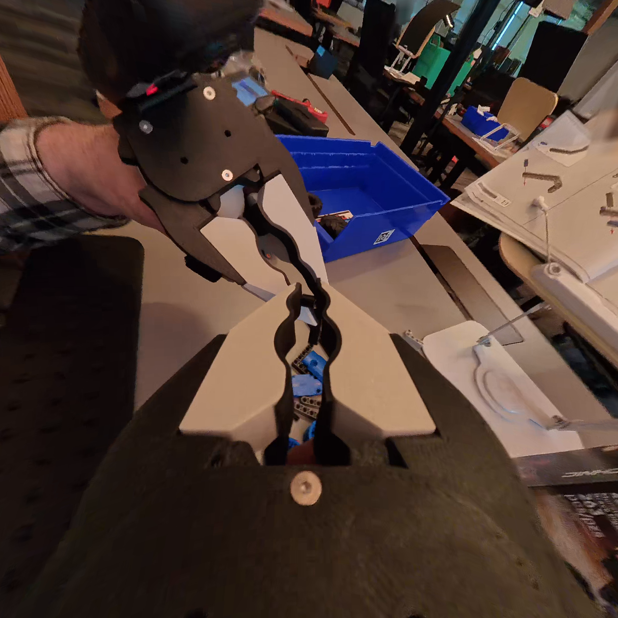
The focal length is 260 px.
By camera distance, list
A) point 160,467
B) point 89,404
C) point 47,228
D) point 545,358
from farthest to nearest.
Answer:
point 545,358
point 47,228
point 89,404
point 160,467

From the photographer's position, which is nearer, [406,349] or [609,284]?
[406,349]

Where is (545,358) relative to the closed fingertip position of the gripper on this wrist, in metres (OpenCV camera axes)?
(0.428, 0.104, 0.317)

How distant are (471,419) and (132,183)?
0.744 ft

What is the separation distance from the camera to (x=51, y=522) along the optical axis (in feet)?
0.55

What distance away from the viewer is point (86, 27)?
0.309 ft

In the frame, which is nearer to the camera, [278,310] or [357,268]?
[278,310]

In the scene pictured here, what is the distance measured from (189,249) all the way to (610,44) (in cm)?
865.2

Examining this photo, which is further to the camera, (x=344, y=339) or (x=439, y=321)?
(x=439, y=321)

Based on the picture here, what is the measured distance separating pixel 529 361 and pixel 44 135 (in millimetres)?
664

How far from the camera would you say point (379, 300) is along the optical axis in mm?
425

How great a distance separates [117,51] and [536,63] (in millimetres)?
2230

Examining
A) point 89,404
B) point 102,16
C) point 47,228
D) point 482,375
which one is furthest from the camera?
point 482,375

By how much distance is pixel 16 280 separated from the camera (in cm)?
27.5

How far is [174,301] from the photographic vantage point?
12.21 inches

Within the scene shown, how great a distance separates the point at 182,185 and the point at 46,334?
0.680 feet

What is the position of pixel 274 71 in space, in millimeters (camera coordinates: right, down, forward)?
(-121, -822, 899)

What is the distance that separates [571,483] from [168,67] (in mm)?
343

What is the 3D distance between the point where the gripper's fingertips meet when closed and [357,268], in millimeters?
318

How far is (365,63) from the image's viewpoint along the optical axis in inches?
84.18

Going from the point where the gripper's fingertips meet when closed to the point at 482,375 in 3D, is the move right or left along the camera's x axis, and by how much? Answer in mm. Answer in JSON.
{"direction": "right", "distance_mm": 256}

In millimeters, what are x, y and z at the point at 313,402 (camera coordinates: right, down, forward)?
(4, 103, 284)

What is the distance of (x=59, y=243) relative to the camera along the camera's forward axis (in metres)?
0.29

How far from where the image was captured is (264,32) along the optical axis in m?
1.24

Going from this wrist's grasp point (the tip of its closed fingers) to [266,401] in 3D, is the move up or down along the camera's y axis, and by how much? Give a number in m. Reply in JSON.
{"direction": "down", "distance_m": 0.040}

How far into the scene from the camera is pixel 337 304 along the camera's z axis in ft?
0.37

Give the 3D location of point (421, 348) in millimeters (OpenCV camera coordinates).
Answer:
(169, 59, 388)
